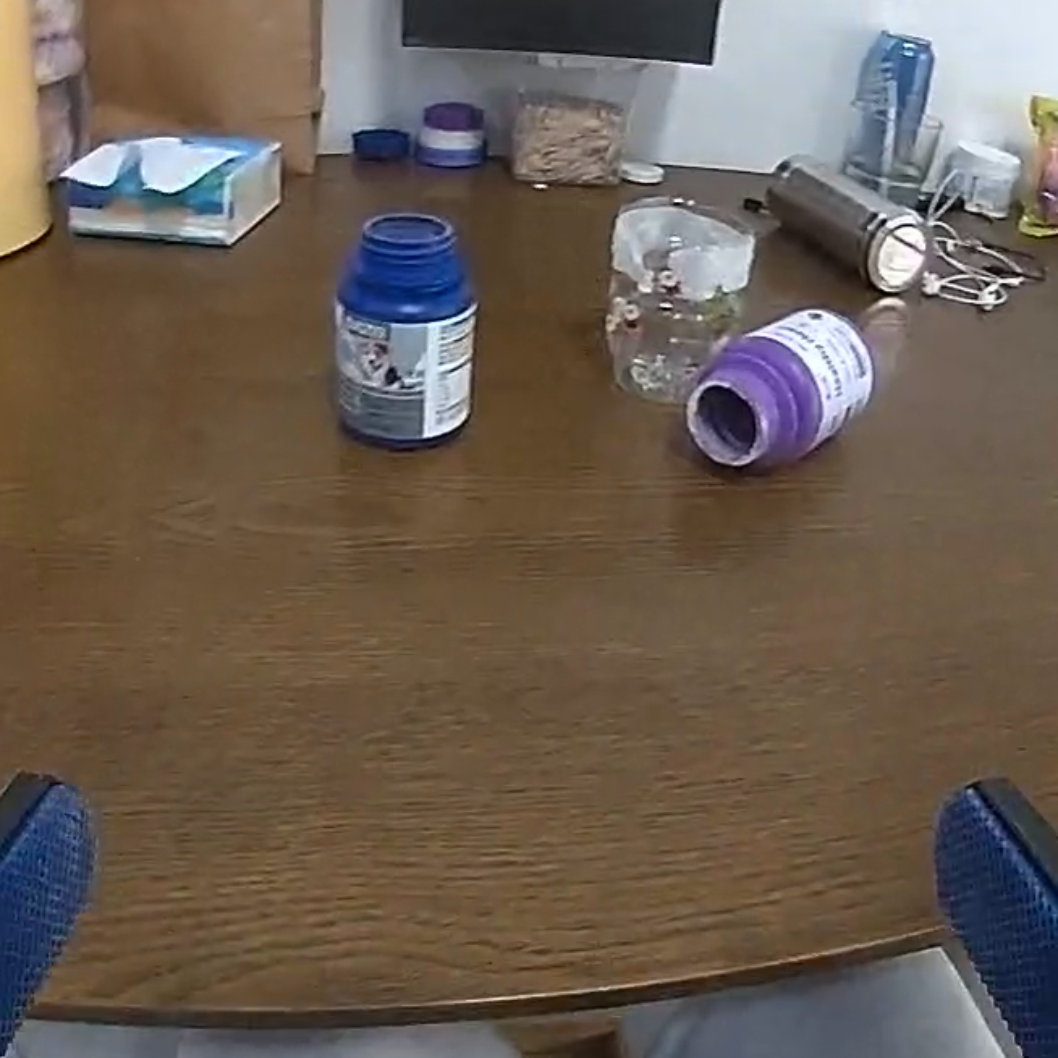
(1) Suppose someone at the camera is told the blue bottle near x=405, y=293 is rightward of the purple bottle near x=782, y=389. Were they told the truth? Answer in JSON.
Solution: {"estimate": "no"}
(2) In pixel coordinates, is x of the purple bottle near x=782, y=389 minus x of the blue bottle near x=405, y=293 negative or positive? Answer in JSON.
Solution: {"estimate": "positive"}
